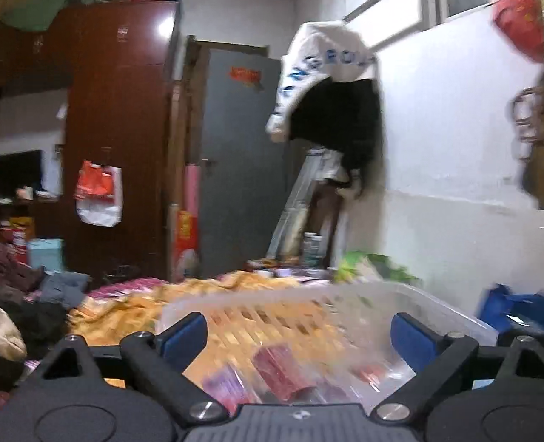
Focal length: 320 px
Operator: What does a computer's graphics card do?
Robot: It processes and renders images so they can be shown on a display.
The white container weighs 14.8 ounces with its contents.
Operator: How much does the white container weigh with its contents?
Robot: 14.8 ounces
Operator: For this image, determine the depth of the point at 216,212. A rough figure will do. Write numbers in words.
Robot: two hundred sixty-nine centimetres
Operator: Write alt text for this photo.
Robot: A blurry view past a gripper's dark tips of a white container in a cluttered room with a door and hanging cloth.
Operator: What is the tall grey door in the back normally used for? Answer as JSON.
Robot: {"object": "door", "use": "closing off or giving access to a room"}
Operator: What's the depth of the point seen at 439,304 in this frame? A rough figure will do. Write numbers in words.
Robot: thirty centimetres
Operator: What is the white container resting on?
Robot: The white container is on a yellow and orange patterned cloth.
